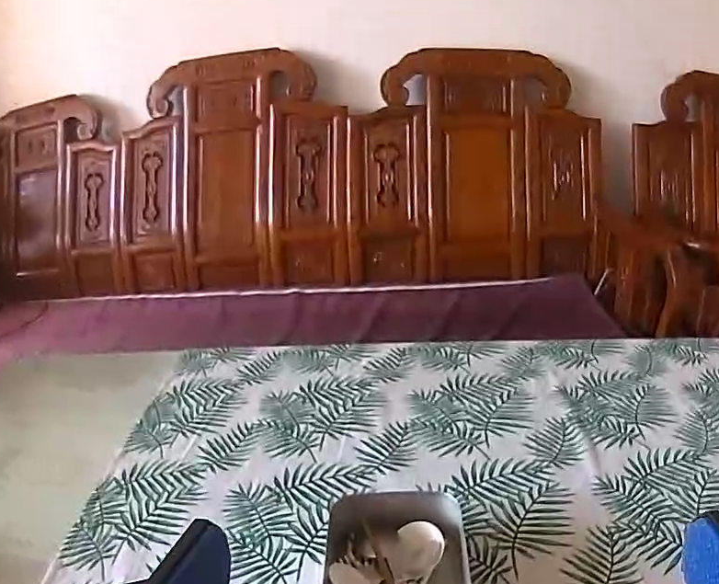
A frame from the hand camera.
Looking at the spot at pixel (270, 84) and the spot at pixel (636, 234), the camera sits closer to the spot at pixel (636, 234).
The range from the camera to the spot at pixel (117, 554) is 51 centimetres.
The distance separating the spot at pixel (628, 73) and the spot at pixel (512, 39) is roughly 35 centimetres.
The estimated depth of the spot at pixel (123, 337) from the camera is 132 centimetres.
The z-distance from the camera to the spot at pixel (512, 39) is 144 centimetres.
The spot at pixel (628, 73) has a depth from the camera of 142 centimetres.
